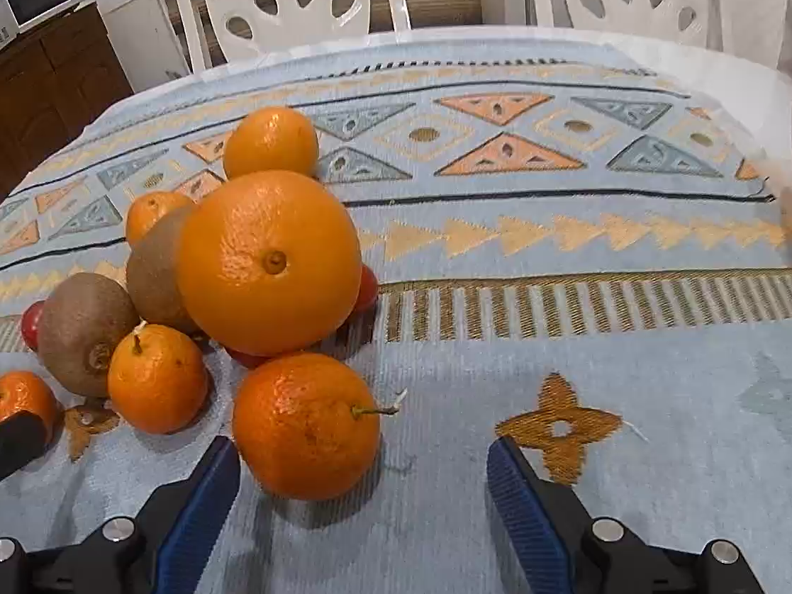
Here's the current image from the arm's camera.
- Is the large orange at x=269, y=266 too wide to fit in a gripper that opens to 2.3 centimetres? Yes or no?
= Yes.
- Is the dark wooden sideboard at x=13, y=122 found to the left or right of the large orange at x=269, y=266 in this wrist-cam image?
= left
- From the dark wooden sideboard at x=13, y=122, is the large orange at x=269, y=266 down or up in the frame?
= down
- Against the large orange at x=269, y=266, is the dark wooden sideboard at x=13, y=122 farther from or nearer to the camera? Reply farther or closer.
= farther
